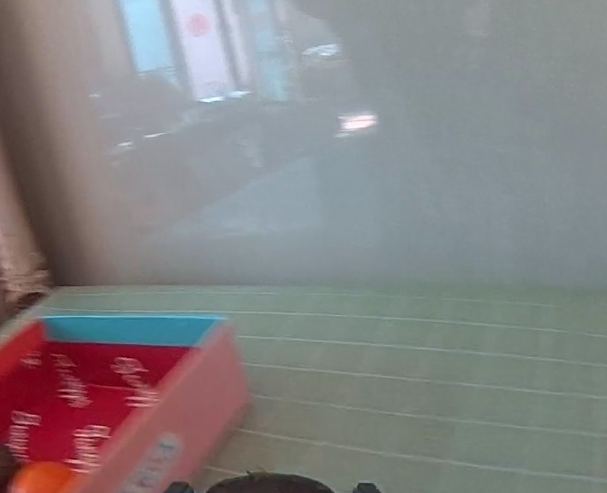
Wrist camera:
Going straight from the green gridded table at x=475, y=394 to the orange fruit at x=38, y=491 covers 0.240m.
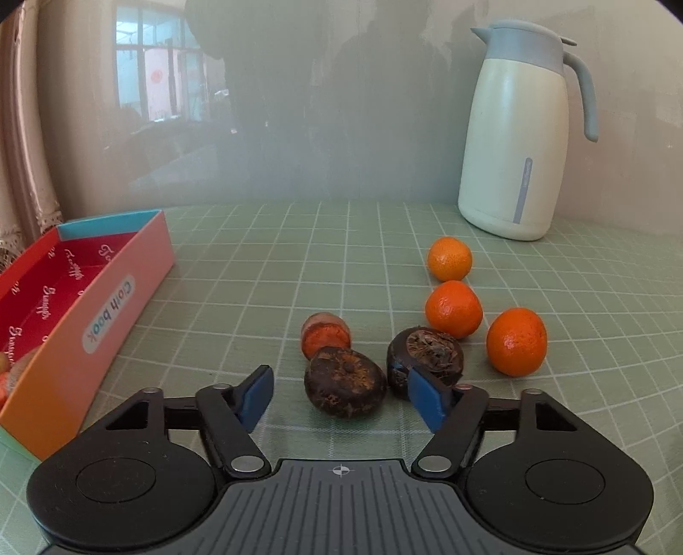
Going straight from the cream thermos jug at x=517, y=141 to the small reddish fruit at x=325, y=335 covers 0.291m.
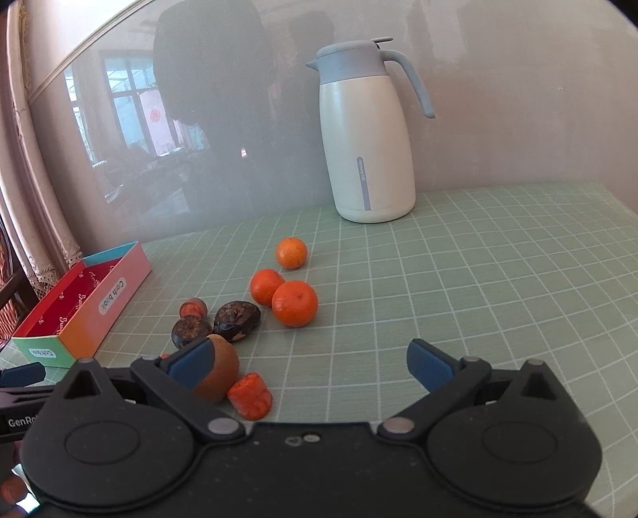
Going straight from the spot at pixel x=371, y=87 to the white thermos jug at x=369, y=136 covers 0.070m.
